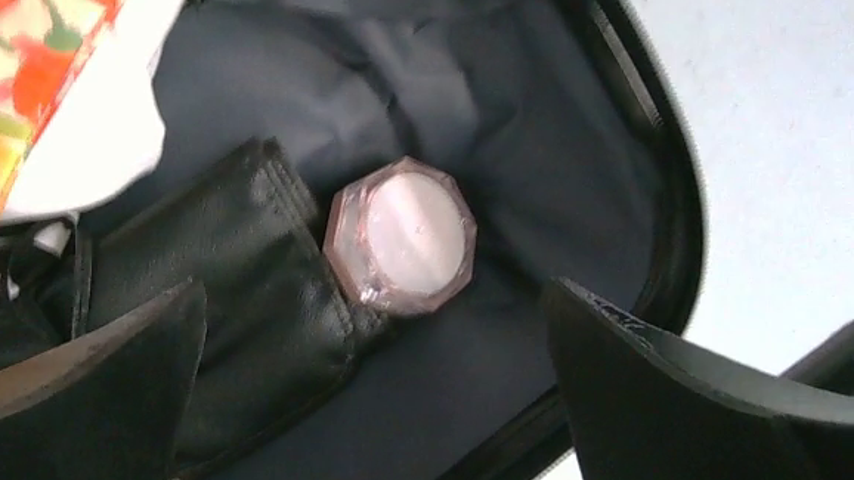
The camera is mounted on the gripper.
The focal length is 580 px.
If a hook dragged the black leather pouch near (234, 319) horizontally until it reached the nearer side edge of the picture, would it move right or left? Return JSON. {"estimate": "left"}
If the image were spun half a turn in its own plane, would the floral packet near (27, 22) lie to the left or right of the white lid near (401, 232)? Return JSON. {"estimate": "right"}
If a sheet were pulled sideways across the picture so it covered the white lid near (401, 232) before the floral packet near (27, 22), which side would it come from, right or left? Return JSON. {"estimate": "right"}
If you scatter-plot the objects' pixel coordinates on matplotlib's default y-up axes without inverting them, which of the white lid near (401, 232) or the black leather pouch near (234, 319) is plotted higher? Return JSON. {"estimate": "the black leather pouch"}
If you pull the black leather pouch near (234, 319) toward the centre of the photo, on which side of it are you, left or right? Return JSON. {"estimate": "right"}
